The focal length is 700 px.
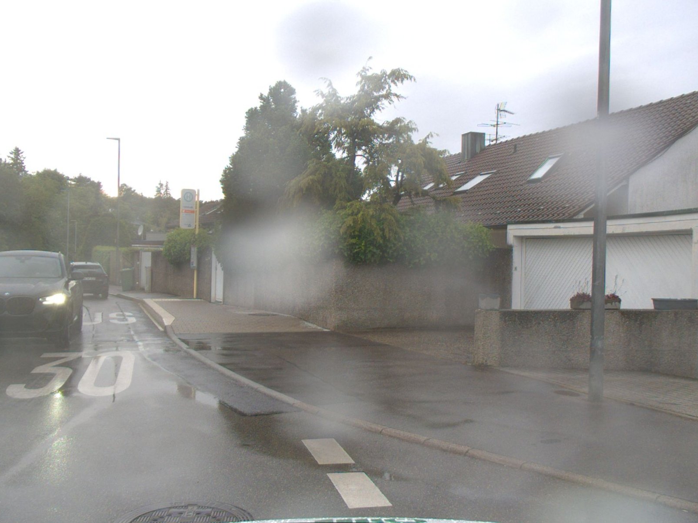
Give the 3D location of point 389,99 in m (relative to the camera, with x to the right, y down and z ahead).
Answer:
(0.90, -3.47, 15.77)

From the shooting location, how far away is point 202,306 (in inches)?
807

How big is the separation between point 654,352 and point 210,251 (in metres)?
15.8

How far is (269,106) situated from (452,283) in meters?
7.11

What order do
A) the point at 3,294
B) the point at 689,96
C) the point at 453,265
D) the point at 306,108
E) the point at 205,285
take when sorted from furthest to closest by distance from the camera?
the point at 205,285, the point at 689,96, the point at 306,108, the point at 453,265, the point at 3,294

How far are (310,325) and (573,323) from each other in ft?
21.2

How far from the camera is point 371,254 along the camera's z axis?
1499 cm

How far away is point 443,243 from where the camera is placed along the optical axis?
1552 cm

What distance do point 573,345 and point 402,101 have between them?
24.4 ft

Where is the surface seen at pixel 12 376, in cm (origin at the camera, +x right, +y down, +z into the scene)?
(-559, 183, 1162)

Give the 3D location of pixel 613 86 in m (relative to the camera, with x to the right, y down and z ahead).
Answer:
(2.91, -1.84, 7.79)

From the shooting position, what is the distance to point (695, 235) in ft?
39.2

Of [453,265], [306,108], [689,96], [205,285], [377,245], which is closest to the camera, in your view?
[377,245]

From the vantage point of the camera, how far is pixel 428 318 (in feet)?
52.3

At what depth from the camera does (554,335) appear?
10.8 metres

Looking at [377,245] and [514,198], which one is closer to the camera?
[377,245]

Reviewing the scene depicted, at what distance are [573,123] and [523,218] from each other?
9135 millimetres

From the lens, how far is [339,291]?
49.9 feet

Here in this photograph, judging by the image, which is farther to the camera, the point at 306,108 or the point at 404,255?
the point at 306,108

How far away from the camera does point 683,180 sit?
18277 millimetres

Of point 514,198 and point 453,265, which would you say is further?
point 514,198

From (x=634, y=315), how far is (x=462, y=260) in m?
5.20

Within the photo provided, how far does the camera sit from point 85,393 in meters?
8.14
